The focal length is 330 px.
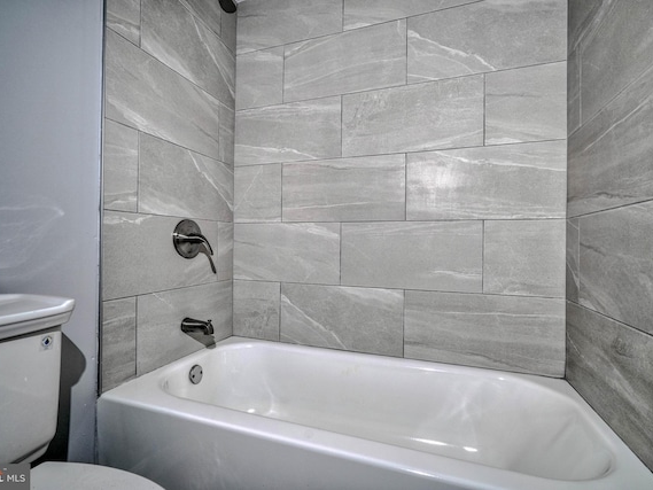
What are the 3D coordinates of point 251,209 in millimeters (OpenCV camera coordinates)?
(-410, -194, 1808)

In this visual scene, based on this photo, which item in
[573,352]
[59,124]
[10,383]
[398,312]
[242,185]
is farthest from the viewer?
[242,185]

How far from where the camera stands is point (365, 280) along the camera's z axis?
1.60 meters

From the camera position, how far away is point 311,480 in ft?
2.81

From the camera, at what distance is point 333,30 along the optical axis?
166cm

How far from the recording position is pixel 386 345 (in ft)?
5.16

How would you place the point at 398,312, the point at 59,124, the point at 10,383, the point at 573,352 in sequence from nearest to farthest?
the point at 10,383
the point at 59,124
the point at 573,352
the point at 398,312

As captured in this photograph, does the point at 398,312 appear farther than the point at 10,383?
Yes

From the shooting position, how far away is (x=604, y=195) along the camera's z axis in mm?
1033

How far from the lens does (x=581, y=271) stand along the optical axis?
1.20 m

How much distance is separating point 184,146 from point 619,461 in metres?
1.80

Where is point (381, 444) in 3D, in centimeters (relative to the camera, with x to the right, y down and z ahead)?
(14, 51, 85)

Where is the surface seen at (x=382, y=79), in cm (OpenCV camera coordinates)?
(26, -78, 158)

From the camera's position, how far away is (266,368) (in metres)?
1.67

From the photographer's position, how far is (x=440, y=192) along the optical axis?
58.4 inches

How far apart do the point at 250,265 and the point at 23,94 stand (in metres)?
1.13

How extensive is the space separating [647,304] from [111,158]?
162 centimetres

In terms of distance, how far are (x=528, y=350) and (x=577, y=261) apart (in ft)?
1.36

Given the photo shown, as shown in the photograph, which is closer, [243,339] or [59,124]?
[59,124]

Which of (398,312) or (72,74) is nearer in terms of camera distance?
(72,74)

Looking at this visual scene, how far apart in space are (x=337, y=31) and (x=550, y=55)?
3.07 feet

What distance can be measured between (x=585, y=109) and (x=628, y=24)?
30 cm

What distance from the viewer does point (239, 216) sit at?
6.03 feet
